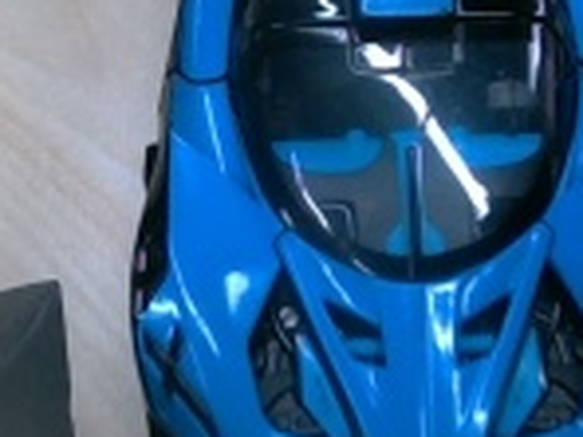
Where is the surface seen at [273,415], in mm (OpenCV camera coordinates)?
(-2, 22, 95)

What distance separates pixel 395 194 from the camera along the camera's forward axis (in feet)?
0.340

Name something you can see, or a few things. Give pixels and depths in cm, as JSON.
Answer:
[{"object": "blue car", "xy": [411, 218], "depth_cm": 10.2}]

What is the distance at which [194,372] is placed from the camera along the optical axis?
98 millimetres

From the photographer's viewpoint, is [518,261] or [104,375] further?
[104,375]

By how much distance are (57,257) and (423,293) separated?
61 millimetres

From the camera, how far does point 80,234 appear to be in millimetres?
134

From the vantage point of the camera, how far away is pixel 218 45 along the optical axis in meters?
0.117

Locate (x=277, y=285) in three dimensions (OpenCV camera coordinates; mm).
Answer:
(-2, 8, 100)

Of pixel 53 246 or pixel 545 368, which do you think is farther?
pixel 53 246

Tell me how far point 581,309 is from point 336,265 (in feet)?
0.094

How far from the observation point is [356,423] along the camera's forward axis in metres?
0.094

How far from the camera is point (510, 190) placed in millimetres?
103

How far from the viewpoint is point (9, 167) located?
5.59 inches

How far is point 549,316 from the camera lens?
9.7cm
